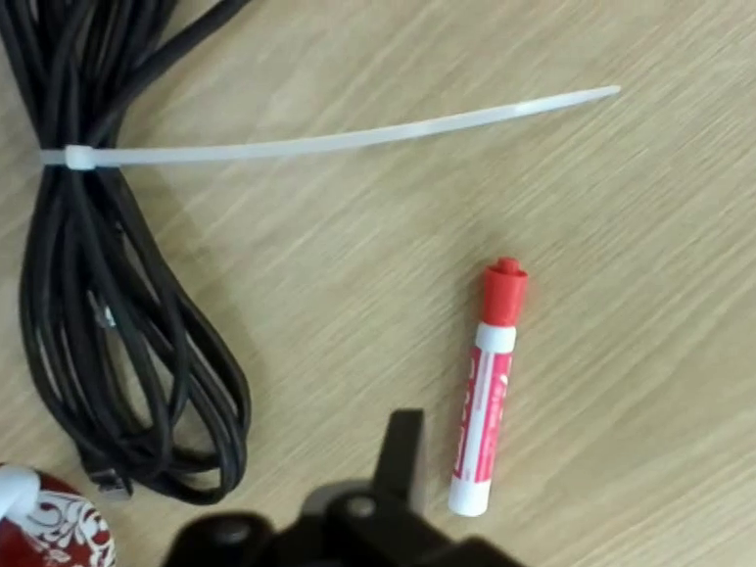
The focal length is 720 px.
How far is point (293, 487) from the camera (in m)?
0.33
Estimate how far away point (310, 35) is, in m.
0.27
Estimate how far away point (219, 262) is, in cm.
29.5
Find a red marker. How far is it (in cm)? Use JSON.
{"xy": [503, 275], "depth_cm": 29.6}
